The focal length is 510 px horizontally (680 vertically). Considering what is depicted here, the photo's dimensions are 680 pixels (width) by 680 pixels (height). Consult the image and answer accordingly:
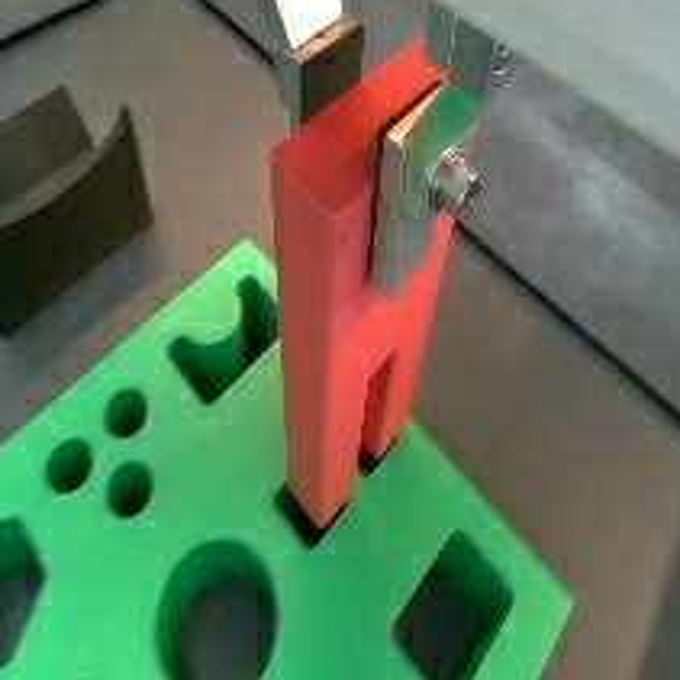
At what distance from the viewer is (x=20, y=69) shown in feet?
1.436

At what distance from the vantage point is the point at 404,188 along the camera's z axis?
112 millimetres

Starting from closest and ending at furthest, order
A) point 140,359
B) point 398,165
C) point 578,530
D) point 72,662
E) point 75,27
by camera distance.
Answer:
point 398,165 < point 72,662 < point 140,359 < point 578,530 < point 75,27

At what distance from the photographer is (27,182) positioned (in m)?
0.368

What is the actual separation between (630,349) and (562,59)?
1.065 ft

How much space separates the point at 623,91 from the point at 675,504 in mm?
314

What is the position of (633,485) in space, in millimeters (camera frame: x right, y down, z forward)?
(181, 67, 316)

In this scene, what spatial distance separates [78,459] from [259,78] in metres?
0.311

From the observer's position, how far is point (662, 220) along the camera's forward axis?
33.7 cm

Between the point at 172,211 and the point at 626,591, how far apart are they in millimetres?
352

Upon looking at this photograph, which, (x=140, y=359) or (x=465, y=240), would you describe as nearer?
(x=140, y=359)

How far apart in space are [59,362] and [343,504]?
0.663 ft

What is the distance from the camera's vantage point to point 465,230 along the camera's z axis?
394mm

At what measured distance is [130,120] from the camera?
319 millimetres

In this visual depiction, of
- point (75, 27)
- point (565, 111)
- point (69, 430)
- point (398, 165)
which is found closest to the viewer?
point (398, 165)

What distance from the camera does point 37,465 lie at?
237 mm

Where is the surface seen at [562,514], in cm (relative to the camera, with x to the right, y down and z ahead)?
(13.2, 7.8, 30.4)

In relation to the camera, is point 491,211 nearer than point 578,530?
No

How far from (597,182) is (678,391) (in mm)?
117

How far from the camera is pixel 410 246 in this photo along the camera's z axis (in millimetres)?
128

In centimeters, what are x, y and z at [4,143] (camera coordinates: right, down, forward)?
(-24.5, -10.8, 35.7)

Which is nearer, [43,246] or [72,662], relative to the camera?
[72,662]

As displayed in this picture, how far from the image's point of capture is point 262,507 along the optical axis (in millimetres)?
239
